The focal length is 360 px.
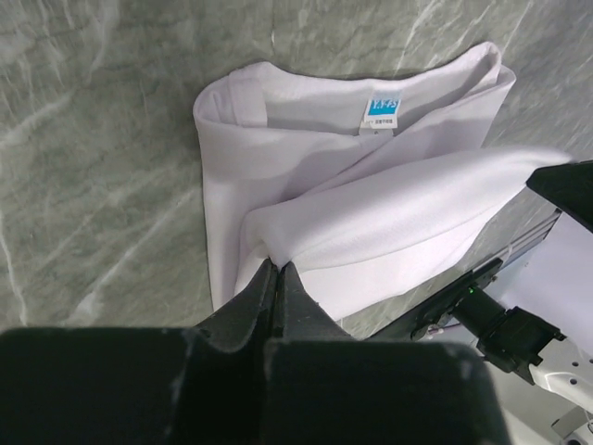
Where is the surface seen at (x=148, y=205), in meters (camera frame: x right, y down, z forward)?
(-0.070, -0.009, 0.172)

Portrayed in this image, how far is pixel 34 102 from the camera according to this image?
0.403 ft

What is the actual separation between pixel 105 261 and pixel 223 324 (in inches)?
4.84

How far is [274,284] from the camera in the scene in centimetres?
11.6

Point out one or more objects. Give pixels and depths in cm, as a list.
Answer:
- white shirt (306, 177): 20.8 cm

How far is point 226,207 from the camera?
0.191 metres

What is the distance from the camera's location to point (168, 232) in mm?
188

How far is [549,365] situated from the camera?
0.460 m

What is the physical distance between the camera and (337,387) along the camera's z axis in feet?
0.101

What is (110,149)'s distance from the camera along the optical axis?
14.7cm

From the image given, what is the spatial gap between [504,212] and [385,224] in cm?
39.0

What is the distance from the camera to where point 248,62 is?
0.517 ft

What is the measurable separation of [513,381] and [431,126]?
3.671 feet

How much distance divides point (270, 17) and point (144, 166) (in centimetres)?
8.4

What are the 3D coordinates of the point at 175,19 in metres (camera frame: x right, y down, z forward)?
(-0.044, -0.075, 0.132)

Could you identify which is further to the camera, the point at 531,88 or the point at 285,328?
the point at 531,88

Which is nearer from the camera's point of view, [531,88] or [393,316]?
[531,88]

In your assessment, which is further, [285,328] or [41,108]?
[41,108]
